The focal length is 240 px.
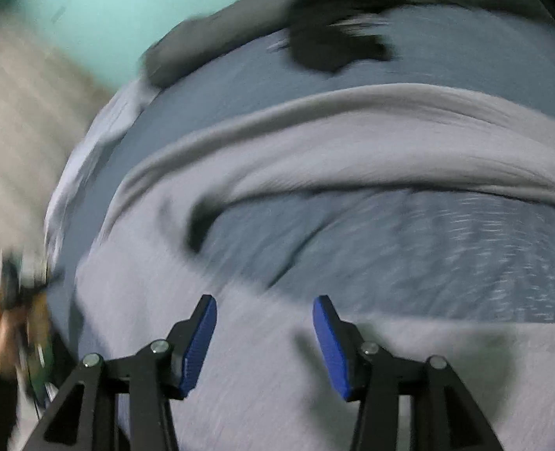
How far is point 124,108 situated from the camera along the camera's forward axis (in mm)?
1001

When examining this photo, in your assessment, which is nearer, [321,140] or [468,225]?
[468,225]

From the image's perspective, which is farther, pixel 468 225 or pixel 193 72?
pixel 193 72

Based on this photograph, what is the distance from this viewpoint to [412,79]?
253 mm

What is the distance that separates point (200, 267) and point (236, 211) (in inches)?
3.17

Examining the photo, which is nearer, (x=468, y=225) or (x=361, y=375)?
(x=361, y=375)

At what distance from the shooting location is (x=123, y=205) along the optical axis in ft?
1.398

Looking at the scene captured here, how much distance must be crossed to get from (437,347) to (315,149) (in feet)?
0.702

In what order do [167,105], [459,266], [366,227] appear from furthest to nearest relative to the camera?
[167,105], [366,227], [459,266]

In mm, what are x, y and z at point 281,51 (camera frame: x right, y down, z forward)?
(16, -450, 502)

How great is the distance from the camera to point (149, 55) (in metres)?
0.815

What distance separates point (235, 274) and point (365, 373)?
0.194 meters

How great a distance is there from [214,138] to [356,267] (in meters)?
0.281

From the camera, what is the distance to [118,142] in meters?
0.910

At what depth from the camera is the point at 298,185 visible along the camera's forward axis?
0.828 ft

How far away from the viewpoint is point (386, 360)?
0.067 metres

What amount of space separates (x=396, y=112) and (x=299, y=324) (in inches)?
9.32

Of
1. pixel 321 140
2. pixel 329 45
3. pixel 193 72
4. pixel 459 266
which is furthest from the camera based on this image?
pixel 193 72

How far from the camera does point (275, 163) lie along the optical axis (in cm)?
26.3

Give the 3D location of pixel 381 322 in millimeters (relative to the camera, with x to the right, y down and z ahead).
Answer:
(75, 68, 152)

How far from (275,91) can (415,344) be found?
425 mm

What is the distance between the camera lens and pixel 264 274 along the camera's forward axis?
227 mm

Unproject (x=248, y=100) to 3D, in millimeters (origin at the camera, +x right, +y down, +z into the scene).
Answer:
(-54, -242, 419)
